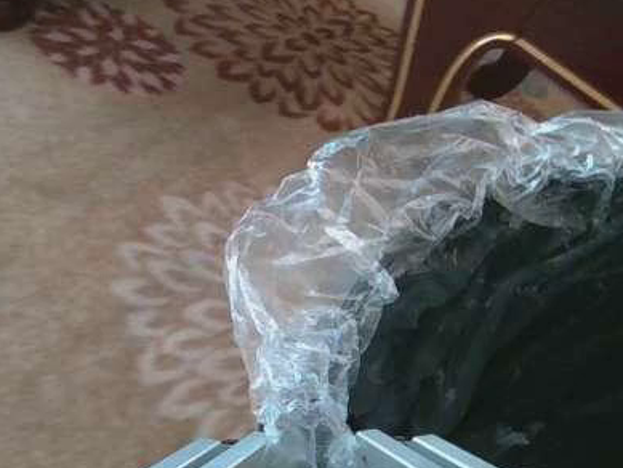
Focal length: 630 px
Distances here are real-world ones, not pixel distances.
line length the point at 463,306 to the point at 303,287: 7 cm
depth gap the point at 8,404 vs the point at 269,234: 29 cm
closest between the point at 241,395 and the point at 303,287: The point at 303,287
